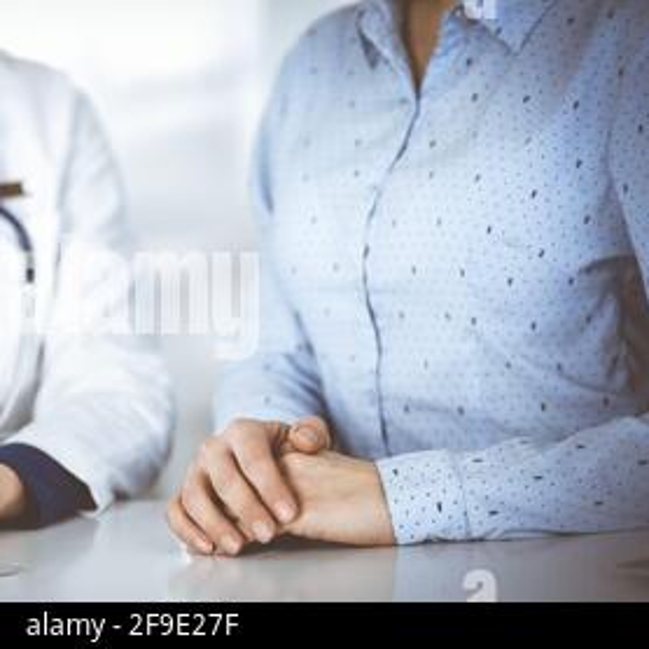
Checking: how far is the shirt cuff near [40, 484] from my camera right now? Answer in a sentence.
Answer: Its depth is about 1.045 metres.
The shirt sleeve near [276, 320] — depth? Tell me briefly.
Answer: Roughly 1.116 metres.
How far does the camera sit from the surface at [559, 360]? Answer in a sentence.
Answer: The camera is 1.024 metres from the surface at [559, 360].
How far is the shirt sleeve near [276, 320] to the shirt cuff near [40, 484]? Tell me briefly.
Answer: Straight line: 0.203 metres.
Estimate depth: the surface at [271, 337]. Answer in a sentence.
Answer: The surface at [271, 337] sits about 1.119 metres away.
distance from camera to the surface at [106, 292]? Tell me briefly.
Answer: 1.113 metres from the camera.
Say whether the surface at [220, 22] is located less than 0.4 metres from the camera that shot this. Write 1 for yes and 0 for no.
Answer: 0
